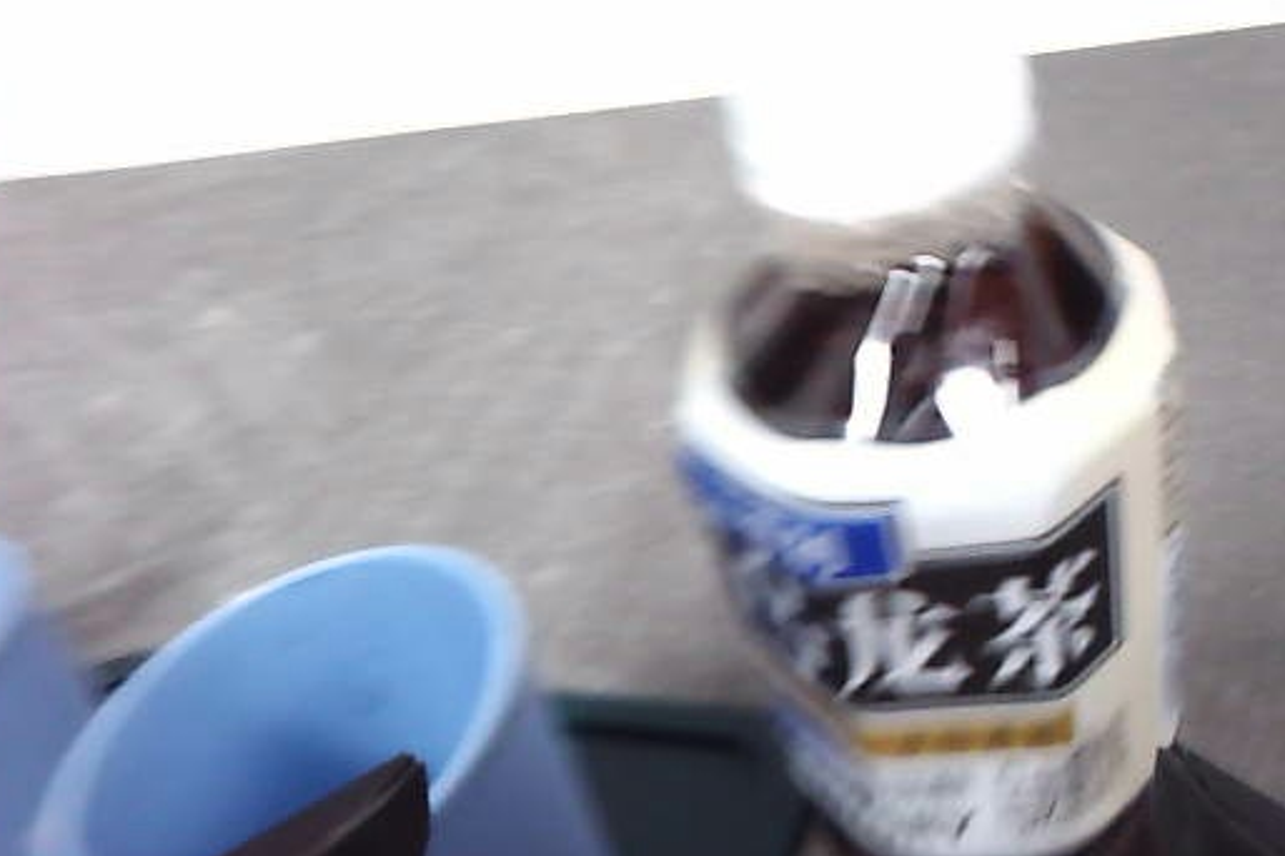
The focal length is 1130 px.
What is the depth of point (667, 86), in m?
0.63
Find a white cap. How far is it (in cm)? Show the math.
Pixel: (865, 138)
Endpoints: (876, 57), (889, 214)
Apparent span = √((889 - 876)² + (214 - 57)²) = 158 px
Physical span ≈ 1.5 cm
Distance = focal length × physical span / apparent span = 1130 × 1.5 / 158 = 10.7 cm
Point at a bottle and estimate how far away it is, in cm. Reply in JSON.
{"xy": [928, 414], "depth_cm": 12.1}
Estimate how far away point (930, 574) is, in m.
0.13
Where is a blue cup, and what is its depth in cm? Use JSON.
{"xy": [371, 657], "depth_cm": 23.8}
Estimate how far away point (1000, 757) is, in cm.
14.7
